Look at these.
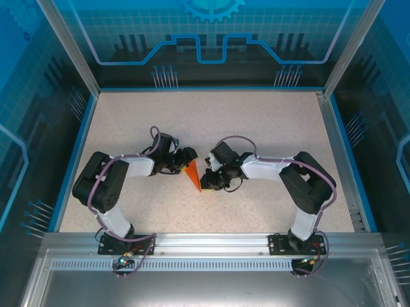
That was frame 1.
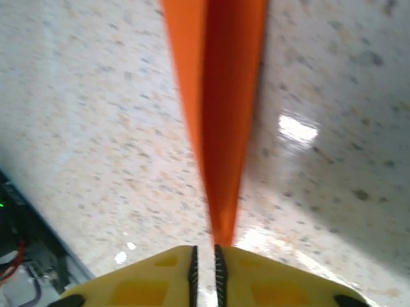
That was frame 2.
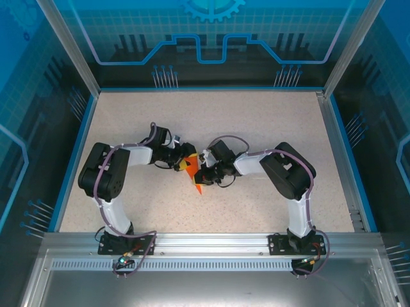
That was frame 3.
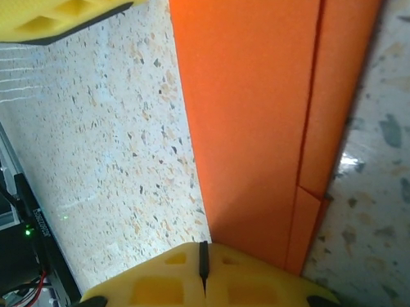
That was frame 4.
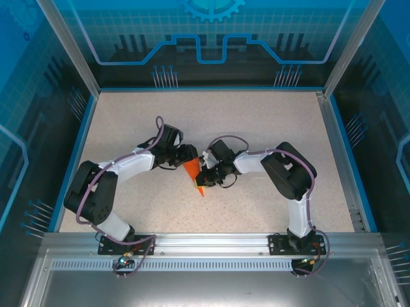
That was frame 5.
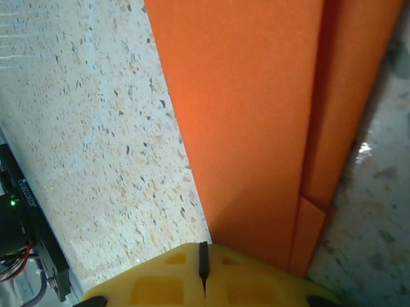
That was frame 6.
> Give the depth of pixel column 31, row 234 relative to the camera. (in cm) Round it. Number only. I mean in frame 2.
32
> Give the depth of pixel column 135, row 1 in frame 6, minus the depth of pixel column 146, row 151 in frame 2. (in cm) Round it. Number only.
-6
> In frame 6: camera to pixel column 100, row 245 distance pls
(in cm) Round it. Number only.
19
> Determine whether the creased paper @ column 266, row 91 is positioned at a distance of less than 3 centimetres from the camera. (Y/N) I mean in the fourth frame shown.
N.
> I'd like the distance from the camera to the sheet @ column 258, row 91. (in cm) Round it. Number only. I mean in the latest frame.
6
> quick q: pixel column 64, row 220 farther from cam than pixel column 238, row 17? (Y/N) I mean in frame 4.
Y.
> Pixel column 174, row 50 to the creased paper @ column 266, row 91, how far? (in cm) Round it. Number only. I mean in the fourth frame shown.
4
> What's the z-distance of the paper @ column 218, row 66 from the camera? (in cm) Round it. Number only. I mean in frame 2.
10
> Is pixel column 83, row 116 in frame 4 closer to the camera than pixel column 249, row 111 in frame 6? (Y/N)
N.
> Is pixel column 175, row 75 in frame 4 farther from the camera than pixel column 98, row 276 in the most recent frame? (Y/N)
N.
